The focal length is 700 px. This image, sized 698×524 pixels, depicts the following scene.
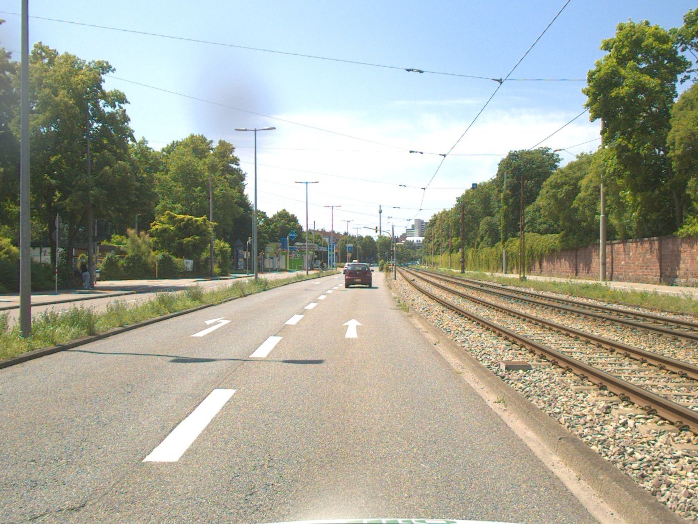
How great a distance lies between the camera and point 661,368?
9709 mm

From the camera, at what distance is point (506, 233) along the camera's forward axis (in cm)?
7512

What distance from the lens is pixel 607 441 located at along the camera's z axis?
5.47 m

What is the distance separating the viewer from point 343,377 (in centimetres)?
904

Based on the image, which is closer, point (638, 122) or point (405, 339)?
point (405, 339)

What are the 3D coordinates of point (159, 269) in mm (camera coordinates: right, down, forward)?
(-17559, 644, 65837)

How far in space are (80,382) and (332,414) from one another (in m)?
3.42

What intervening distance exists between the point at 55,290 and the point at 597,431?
34047 millimetres

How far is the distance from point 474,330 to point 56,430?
10077 millimetres

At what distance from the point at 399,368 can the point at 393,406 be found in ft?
8.86

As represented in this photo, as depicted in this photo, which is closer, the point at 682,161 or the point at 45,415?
the point at 45,415

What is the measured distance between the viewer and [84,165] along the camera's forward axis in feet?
163

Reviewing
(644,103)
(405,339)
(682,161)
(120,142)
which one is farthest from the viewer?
(120,142)

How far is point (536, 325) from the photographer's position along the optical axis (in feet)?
54.9

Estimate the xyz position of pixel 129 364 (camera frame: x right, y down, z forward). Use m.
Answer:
(-3.15, 1.40, 10.16)

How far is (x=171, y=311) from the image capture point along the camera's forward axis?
1960 centimetres

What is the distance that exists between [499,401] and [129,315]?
1112 centimetres

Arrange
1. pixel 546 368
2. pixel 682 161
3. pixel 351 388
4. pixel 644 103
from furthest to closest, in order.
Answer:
pixel 644 103
pixel 682 161
pixel 546 368
pixel 351 388

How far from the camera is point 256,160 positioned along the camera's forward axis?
40167 mm

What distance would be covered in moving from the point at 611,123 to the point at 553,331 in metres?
24.8

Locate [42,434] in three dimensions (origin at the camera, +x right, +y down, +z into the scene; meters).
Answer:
(-2.57, 1.38, 5.96)

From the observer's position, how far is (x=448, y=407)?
7275mm

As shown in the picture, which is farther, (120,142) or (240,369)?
(120,142)
